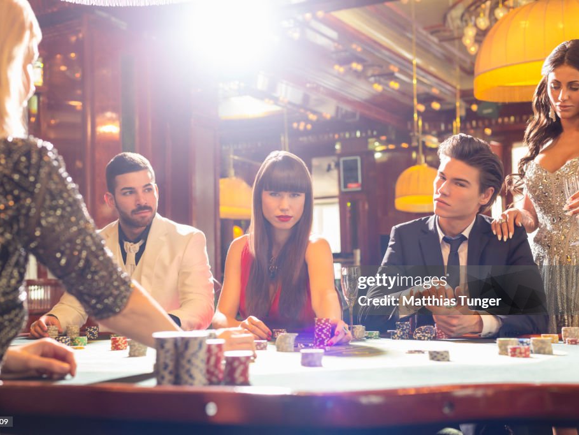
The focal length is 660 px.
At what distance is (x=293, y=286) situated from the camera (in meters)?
2.52

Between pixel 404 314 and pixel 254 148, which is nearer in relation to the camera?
pixel 404 314

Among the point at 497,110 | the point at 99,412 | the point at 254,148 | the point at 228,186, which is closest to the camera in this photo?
the point at 99,412

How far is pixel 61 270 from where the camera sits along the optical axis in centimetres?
120

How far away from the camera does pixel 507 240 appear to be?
2623mm

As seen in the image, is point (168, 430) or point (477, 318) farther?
point (477, 318)

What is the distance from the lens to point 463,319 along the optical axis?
2192 mm

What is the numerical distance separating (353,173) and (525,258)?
30.0 ft

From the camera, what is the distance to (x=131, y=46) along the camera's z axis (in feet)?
17.5

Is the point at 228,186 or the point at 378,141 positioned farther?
the point at 378,141

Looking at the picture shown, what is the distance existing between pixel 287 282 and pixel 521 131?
8.69m

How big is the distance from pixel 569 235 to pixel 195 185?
12.0ft

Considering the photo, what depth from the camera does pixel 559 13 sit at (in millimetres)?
3113

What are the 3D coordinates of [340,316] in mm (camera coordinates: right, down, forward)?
(193, 375, 2519)

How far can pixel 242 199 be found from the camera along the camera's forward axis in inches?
319

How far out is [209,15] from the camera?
18.3ft

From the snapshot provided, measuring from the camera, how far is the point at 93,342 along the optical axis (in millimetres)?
2271

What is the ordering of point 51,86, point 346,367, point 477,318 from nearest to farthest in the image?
point 346,367 < point 477,318 < point 51,86

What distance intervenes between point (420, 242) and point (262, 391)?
172 centimetres

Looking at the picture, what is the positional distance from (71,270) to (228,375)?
35 centimetres

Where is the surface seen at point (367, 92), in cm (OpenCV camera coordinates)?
(111, -177, 947)

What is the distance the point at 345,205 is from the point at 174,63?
6.41 metres

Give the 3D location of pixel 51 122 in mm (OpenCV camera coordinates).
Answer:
(-1846, -738, 5139)
